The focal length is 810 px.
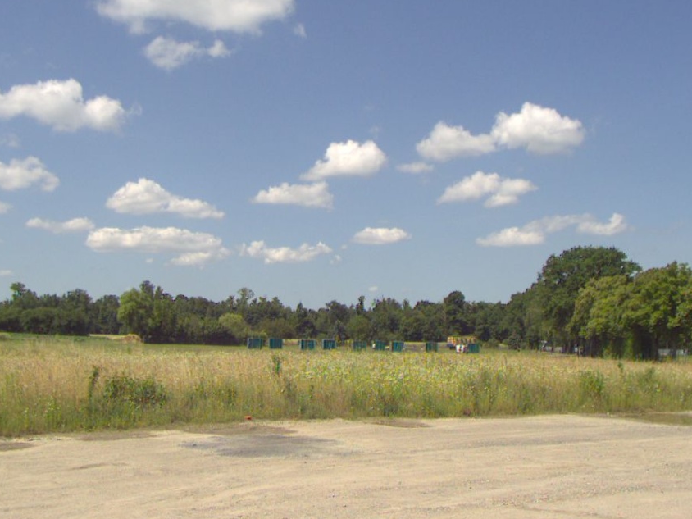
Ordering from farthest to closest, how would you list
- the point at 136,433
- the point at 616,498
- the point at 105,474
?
1. the point at 136,433
2. the point at 105,474
3. the point at 616,498

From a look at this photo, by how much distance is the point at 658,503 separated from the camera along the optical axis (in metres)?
8.68

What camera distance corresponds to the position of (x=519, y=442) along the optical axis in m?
13.8

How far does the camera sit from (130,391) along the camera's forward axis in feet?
53.0

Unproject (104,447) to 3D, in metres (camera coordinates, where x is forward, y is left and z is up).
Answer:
(11.55, 3.60, -2.68)

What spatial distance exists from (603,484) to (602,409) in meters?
13.3

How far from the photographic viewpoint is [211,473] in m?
9.79

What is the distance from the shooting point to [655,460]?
1214cm

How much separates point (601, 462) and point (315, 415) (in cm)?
707

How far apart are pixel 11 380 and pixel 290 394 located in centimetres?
634

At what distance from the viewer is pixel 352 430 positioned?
15.0m

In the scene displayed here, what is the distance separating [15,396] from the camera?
14.7 meters

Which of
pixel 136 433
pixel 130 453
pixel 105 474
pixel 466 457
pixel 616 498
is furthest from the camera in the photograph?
pixel 136 433

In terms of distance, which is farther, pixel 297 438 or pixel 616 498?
pixel 297 438

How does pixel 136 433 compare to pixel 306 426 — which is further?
pixel 306 426

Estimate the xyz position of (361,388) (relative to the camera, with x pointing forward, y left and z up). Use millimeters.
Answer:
(19729, -330, -3023)

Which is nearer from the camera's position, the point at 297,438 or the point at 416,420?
the point at 297,438

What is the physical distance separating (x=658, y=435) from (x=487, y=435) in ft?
11.2

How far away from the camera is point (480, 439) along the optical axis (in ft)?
45.9

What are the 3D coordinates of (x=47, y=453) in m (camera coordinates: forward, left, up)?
(10.85, 4.24, -2.63)

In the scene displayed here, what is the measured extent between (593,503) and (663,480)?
214 centimetres

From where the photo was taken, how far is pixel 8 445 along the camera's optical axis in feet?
39.3

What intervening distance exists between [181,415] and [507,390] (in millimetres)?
9657
